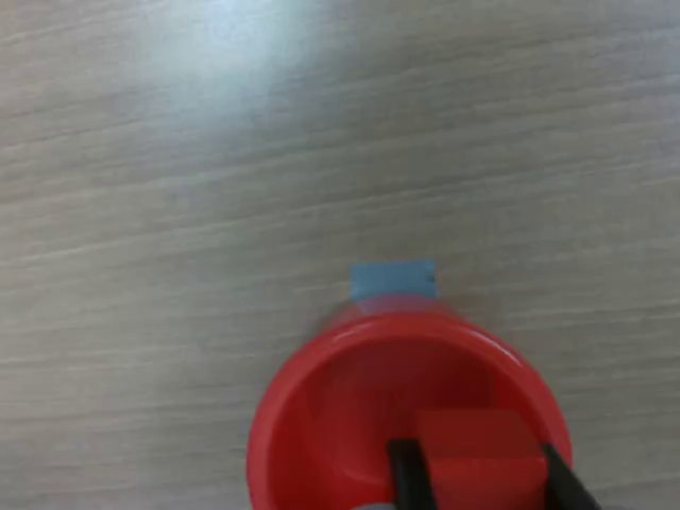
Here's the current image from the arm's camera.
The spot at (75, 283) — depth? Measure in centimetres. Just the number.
26.7
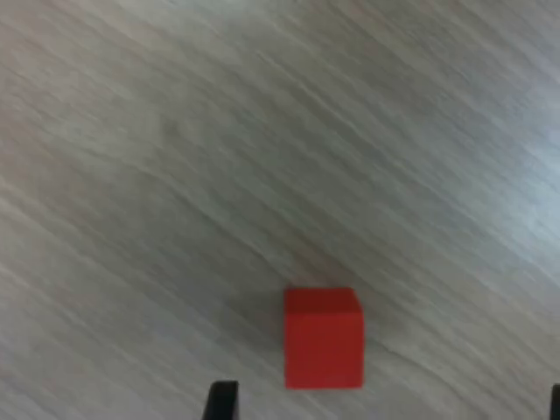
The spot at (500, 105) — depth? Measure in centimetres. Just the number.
18.2
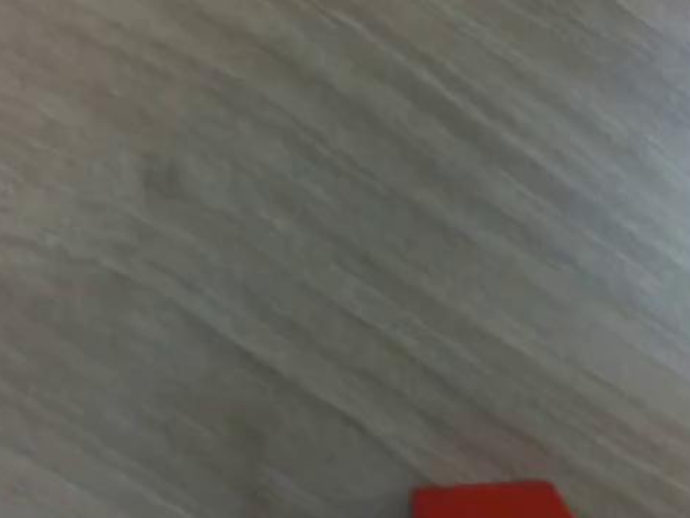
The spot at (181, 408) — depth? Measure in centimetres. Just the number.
15.4
